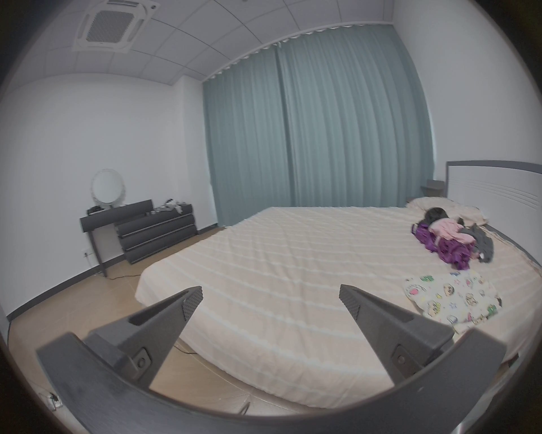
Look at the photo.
Depth-wise, the point at (x=158, y=168) exceeds the point at (x=316, y=321) by 1.67 meters.
The picture puts the point at (x=152, y=140) at a depth of 1.79 meters.
The depth at the point at (x=175, y=186) is 2.25 meters.
In camera coordinates, the point at (x=216, y=183) has a depth of 2.42 meters.
Seen from the camera, the point at (x=229, y=134) lies at a depth of 2.07 meters.
The range from the camera to the point at (x=301, y=141) is 1.66 meters.
The distance separating the point at (x=152, y=140) and the point at (x=158, y=168) is roughly 0.49 meters.
